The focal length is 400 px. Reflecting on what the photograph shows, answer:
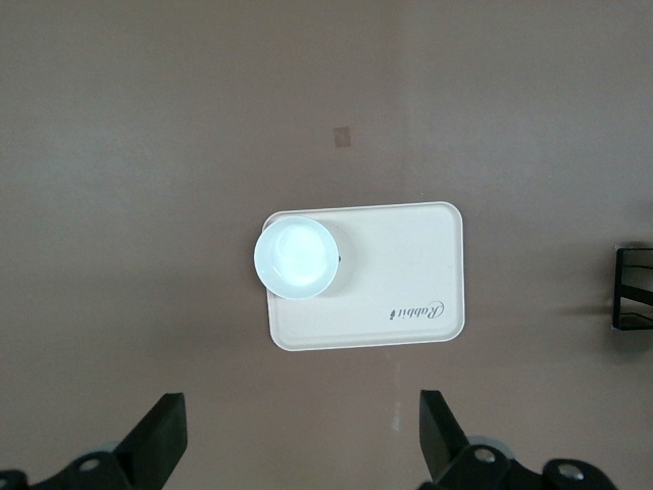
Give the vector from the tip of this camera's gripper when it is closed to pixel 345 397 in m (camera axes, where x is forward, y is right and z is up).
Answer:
(0.471, 0.036, -0.176)

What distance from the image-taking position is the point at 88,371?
628 millimetres

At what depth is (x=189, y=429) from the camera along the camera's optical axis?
0.639 meters

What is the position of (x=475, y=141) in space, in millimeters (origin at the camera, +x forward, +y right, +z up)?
(594, 220, 163)

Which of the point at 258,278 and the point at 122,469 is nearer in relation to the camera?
the point at 122,469

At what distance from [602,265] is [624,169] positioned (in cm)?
15.0

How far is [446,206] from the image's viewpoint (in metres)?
0.602

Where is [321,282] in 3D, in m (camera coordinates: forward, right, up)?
(0.575, -0.011, -0.047)

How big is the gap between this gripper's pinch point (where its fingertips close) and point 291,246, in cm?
43.5

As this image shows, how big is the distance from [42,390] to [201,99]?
52.8 centimetres

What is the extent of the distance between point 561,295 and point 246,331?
50.1cm

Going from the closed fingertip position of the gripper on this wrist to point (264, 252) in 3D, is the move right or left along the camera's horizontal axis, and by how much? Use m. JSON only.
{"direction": "left", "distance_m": 0.083}

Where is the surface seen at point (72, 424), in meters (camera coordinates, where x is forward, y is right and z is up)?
(0.637, -0.417, -0.284)

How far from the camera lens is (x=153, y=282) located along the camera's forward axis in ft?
2.014

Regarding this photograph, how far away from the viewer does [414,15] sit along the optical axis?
573 mm

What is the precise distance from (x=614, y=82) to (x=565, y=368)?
0.446 metres

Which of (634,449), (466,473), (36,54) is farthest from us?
(634,449)

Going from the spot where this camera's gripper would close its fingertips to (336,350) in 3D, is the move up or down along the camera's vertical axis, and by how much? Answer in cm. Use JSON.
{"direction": "down", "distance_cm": 9.8}

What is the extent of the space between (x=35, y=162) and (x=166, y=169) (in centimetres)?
20.0

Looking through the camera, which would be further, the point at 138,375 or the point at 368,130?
the point at 138,375

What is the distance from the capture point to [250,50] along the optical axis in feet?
1.895

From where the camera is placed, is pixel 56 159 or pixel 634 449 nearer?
pixel 56 159

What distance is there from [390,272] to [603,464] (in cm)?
48.4

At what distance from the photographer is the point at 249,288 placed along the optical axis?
2.020 ft

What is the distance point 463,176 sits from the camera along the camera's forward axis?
0.599 meters

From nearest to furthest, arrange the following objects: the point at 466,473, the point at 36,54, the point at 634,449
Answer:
the point at 466,473 → the point at 36,54 → the point at 634,449

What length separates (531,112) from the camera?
0.589 metres
